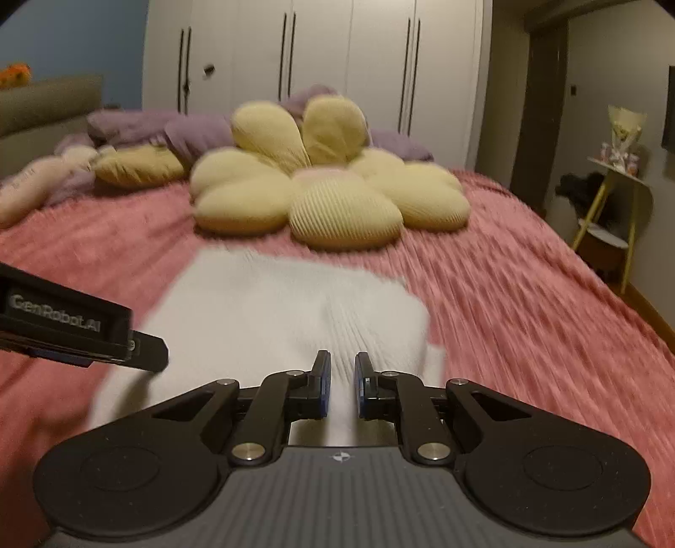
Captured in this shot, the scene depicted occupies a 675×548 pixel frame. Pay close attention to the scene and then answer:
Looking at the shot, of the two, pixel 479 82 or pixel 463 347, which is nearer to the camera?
pixel 463 347

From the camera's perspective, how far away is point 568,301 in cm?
30.5

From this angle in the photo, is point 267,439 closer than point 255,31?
Yes

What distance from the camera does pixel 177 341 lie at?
0.18 meters

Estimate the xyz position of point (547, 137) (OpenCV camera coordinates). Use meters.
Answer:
(2.059, -1.482, 2.396)

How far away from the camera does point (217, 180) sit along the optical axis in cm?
51.4

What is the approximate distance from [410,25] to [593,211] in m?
1.57

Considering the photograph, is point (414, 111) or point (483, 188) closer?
point (483, 188)

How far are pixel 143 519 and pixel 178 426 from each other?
0.096ft

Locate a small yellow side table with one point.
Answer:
(630, 233)

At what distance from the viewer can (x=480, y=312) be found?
10.90 inches

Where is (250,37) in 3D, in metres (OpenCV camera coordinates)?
(-0.610, -1.660, 1.555)

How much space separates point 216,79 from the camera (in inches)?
67.72

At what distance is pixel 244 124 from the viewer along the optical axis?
558 mm

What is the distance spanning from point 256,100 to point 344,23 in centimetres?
78.4

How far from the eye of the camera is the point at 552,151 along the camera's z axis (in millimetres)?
2322

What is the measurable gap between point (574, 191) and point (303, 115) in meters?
1.89

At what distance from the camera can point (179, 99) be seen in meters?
1.80
